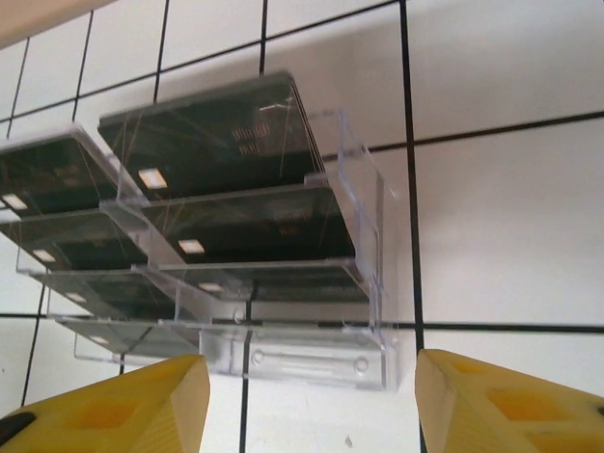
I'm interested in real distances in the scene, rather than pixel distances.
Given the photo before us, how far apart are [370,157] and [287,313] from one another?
104mm

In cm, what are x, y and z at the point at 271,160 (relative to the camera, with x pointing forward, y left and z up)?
(13.9, 1.1, 2.4)

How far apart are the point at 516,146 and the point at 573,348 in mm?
99

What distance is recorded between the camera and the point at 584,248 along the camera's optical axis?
0.171 metres

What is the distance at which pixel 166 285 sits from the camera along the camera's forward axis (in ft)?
0.610

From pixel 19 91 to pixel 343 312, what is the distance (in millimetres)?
420

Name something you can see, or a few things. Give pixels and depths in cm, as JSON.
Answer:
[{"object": "credit cards", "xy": [215, 140], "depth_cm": 13.9}]

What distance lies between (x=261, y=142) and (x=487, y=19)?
0.168 m

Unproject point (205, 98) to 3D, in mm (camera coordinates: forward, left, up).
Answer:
(130, 33, 43)

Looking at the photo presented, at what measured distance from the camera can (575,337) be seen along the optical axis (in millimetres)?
165

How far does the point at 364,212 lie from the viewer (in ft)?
0.713

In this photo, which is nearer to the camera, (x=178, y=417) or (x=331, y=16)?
(x=178, y=417)

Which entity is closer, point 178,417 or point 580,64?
point 178,417

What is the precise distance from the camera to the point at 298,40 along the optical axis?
265mm

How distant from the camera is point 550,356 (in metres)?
0.167

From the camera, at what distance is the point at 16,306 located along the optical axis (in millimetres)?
322

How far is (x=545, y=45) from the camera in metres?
0.199

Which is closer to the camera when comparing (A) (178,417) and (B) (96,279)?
(A) (178,417)
